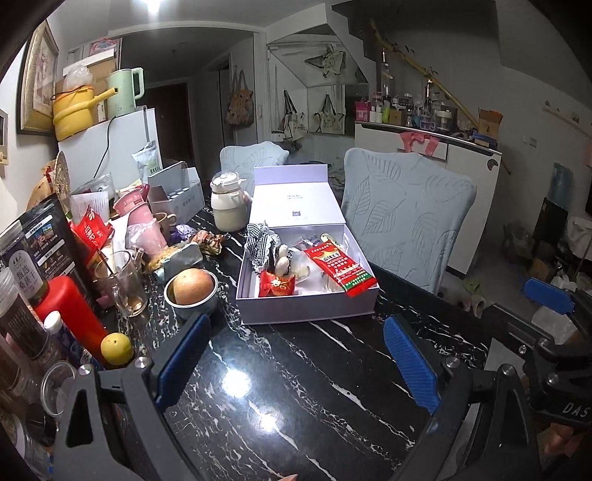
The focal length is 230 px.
the long red snack packet at <342, 272>–the cream teapot at <228, 207> distance: 36.1 cm
the leaf-patterned chair at <403, 218> camera distance: 63.1 cm
depth reading for the round fruit at <192, 287>: 32.8 cm
distance the small red packet at <276, 287> to the striped black-and-white cloth at <261, 241>: 9.6 cm
foreground pick, the lemon at <117, 348> vs the cream teapot at <228, 207>: the lemon
